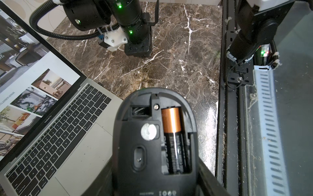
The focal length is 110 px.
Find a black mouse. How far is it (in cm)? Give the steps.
Pixel: (148, 149)
Edge pixels: (112, 141), (197, 141)
Size in pixels = 197 - 112 = 85 px
Physical size ≈ 5.6 cm
Depth = focal length · physical size / size in pixels = 110 · 5.6 / 85 = 7.2 cm
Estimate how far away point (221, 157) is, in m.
0.24
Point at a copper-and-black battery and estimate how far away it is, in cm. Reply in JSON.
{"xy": [173, 135], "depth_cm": 7.4}
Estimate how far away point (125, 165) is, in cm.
6.6
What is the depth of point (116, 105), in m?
0.30
